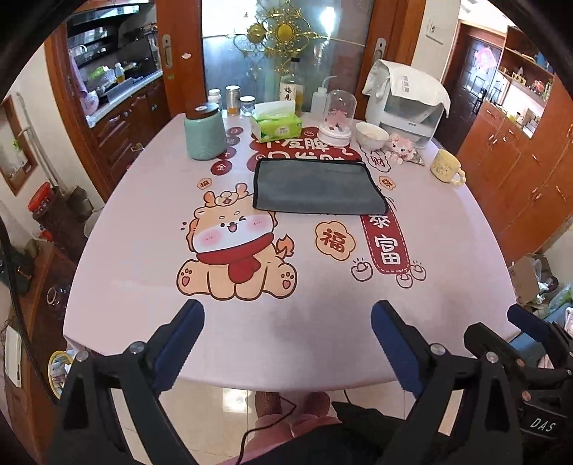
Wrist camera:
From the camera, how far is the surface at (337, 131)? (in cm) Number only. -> 59.6
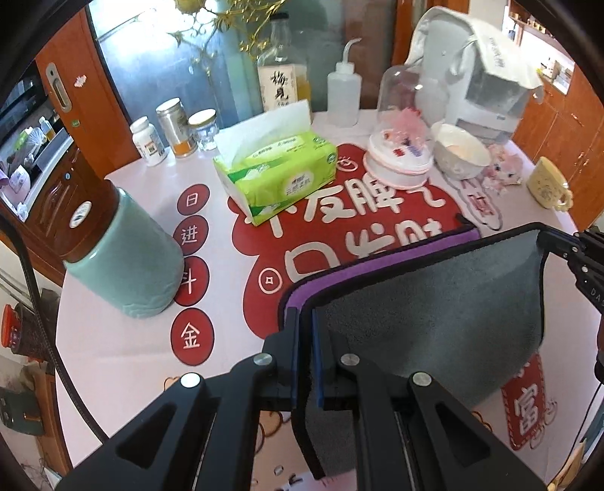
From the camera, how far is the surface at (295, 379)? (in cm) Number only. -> 7.3
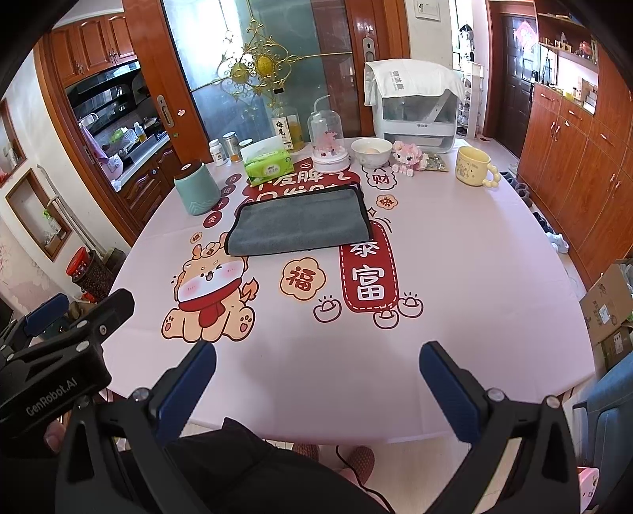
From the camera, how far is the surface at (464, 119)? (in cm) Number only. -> 231.5
